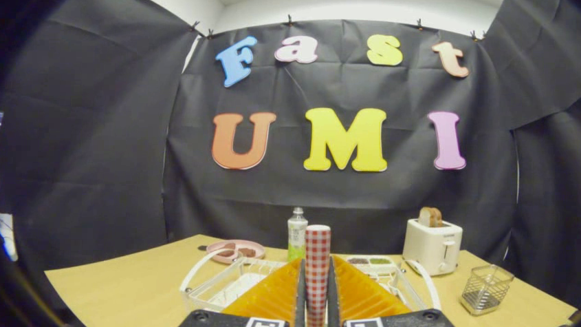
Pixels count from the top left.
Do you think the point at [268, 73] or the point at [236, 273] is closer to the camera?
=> The point at [236, 273]
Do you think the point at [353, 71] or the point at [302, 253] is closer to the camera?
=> The point at [302, 253]
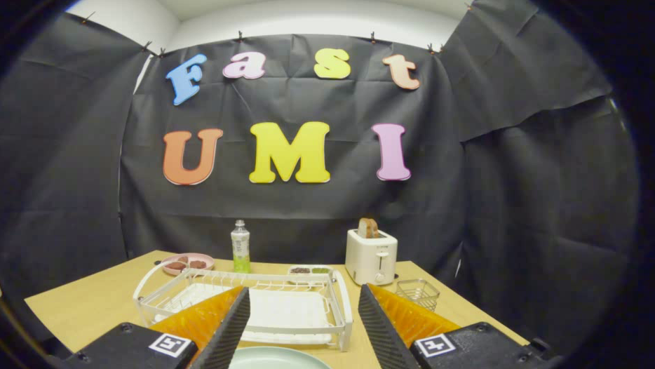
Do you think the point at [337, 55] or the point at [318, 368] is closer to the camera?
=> The point at [318, 368]
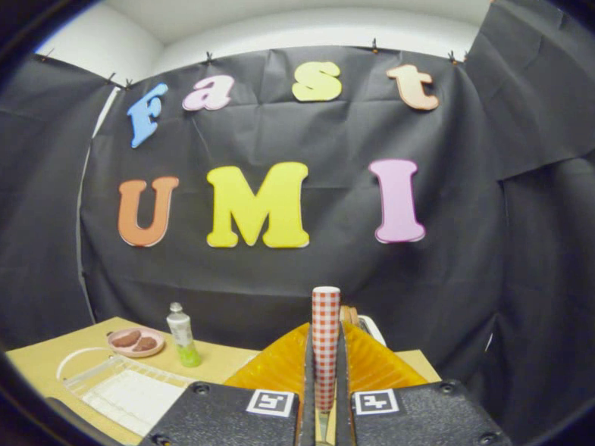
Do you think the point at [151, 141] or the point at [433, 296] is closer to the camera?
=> The point at [433, 296]
